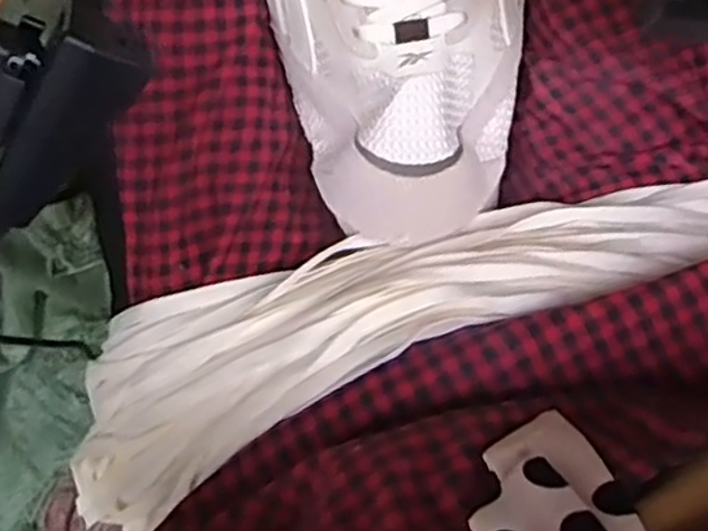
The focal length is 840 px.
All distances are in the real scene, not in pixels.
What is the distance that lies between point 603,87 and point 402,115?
0.344 ft

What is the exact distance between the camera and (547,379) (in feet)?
1.098

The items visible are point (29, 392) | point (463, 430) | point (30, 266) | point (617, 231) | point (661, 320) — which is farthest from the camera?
point (29, 392)

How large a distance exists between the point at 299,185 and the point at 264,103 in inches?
1.74

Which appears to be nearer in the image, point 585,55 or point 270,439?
point 270,439

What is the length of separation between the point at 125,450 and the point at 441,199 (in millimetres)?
190

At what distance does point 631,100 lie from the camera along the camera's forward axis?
1.321 feet

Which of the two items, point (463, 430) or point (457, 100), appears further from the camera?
point (457, 100)

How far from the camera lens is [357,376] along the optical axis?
0.355m

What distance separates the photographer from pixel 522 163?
43.3 centimetres

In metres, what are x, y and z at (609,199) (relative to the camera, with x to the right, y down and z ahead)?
(0.123, -0.032, 0.400)

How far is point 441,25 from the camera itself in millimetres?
373

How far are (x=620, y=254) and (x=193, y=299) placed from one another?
0.199 m

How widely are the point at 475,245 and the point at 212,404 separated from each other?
0.140m

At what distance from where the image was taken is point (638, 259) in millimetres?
368

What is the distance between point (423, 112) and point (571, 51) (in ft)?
0.280

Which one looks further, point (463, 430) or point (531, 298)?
point (531, 298)

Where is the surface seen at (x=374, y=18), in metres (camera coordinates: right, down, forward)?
(0.009, -0.109, 0.370)

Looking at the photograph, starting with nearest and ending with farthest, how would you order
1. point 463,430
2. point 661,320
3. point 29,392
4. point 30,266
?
point 463,430 → point 661,320 → point 30,266 → point 29,392

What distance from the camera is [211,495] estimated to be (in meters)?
0.343

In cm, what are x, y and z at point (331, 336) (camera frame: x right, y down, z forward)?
(-1.0, 3.1, 36.8)

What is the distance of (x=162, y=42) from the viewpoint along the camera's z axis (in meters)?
0.392

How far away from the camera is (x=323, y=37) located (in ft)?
1.269
